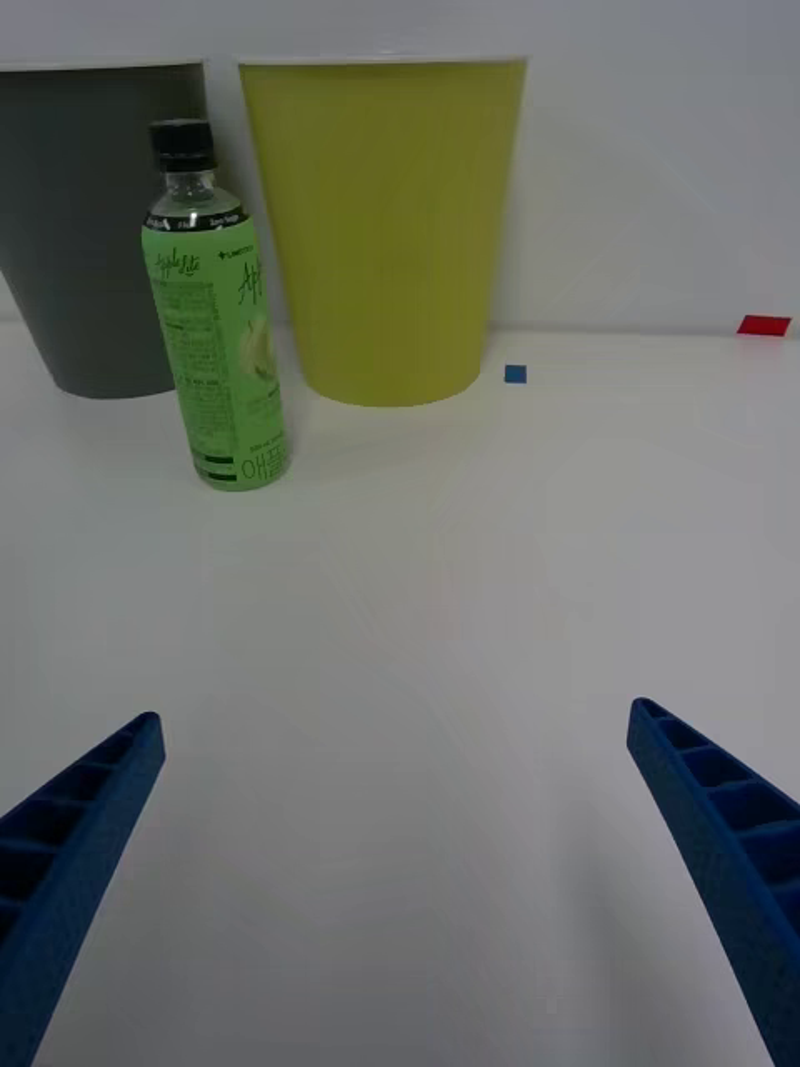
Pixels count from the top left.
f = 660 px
[INFO] the green bottle width, estimated: 0.062 m
[INFO] physical length of the green bottle: 0.206 m
[INFO] spatial distance the gray bin at [100, 232] to the green bottle at [217, 324]: 0.179 m
